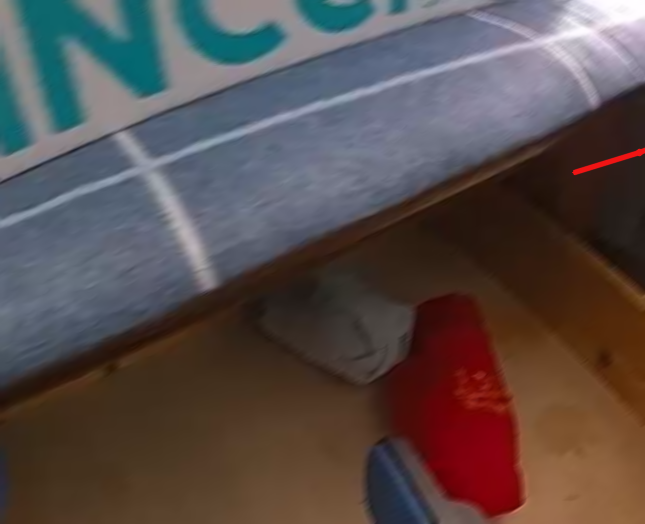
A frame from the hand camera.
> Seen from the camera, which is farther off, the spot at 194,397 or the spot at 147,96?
It's the spot at 194,397.
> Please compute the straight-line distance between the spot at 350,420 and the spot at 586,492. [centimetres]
I'd say 14.4 cm.
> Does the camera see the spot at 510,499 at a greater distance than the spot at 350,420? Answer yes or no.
no
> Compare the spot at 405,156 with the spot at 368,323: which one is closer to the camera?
Going with the spot at 405,156.
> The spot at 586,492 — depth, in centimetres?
29.4 cm or so.
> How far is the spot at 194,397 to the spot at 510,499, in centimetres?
Best guess: 18.6 cm.
